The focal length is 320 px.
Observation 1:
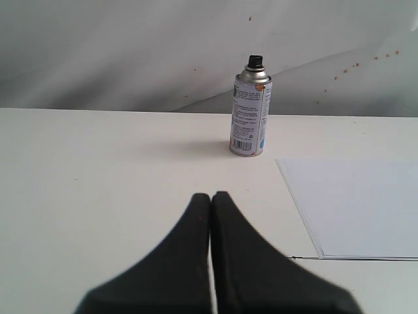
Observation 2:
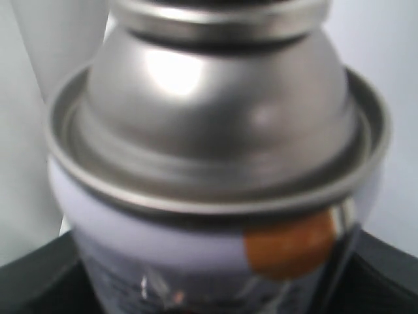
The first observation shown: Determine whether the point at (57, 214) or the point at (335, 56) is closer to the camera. The point at (57, 214)
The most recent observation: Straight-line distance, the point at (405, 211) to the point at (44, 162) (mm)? Roughly 493 mm
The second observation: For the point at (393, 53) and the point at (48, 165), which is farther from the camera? The point at (48, 165)
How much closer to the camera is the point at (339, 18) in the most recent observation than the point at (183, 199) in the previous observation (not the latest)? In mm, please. 277 mm
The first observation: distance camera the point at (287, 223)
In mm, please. Roughly 409 mm
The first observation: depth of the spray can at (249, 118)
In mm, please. Roughly 508 mm
